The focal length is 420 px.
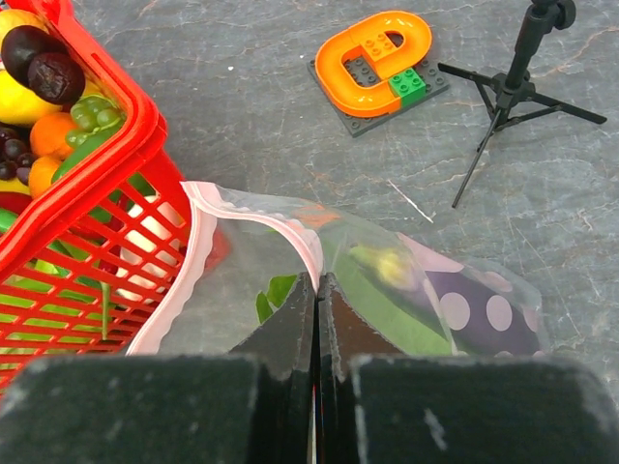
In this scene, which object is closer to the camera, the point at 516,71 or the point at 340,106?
the point at 516,71

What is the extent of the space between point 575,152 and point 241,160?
0.370 metres

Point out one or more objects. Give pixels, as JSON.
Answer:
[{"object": "zipper", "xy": [197, 246]}]

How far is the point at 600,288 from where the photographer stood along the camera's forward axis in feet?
1.229

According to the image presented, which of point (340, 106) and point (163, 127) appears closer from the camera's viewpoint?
point (163, 127)

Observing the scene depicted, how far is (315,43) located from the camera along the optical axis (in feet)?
1.815

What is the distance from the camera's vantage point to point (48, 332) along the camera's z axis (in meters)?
0.322

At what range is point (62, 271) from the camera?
0.296 metres

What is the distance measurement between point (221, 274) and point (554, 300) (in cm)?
33.3

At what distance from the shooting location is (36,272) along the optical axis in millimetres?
268

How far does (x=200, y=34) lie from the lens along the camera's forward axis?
0.602m

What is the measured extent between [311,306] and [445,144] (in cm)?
40.0

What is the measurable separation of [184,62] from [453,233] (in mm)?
433

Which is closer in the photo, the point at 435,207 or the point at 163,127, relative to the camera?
the point at 163,127

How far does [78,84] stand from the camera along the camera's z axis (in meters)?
0.434

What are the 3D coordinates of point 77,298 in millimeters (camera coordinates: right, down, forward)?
(-180, 52, 329)

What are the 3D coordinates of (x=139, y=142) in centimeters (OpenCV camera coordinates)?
(-9.6, -5.0, 23.8)

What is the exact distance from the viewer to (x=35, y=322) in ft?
1.038
